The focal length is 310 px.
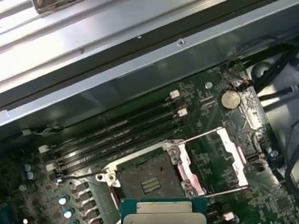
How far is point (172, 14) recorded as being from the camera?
0.366 metres

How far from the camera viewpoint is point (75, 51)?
0.366m

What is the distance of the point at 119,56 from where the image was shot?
0.608 feet

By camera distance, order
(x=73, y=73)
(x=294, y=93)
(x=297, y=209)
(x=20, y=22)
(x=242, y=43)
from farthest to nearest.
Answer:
(x=20, y=22)
(x=294, y=93)
(x=297, y=209)
(x=242, y=43)
(x=73, y=73)

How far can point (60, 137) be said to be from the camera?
32.9 cm

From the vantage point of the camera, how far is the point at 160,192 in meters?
0.319

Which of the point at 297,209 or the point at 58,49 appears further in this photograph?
the point at 58,49

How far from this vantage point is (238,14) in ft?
0.615

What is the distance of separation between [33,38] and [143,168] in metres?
0.203

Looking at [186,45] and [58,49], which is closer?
[186,45]

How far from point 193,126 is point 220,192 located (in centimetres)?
7.5

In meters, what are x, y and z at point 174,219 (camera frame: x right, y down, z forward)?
(0.013, 0.055, 0.154)

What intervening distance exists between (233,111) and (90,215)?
0.188 meters

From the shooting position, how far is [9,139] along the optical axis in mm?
275

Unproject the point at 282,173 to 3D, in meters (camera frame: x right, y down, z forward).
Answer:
(0.141, 0.065, 0.322)

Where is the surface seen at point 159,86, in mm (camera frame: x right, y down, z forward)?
(10, -27, 325)

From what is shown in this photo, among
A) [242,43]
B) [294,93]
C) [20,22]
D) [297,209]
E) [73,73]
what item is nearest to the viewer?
[73,73]

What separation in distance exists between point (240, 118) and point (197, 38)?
0.166m

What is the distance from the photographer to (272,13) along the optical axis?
18.8cm

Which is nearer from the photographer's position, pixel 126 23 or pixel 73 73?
pixel 73 73

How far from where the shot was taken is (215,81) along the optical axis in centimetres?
33.4

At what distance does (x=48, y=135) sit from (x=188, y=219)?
0.217 metres

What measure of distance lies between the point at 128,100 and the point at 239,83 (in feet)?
0.397
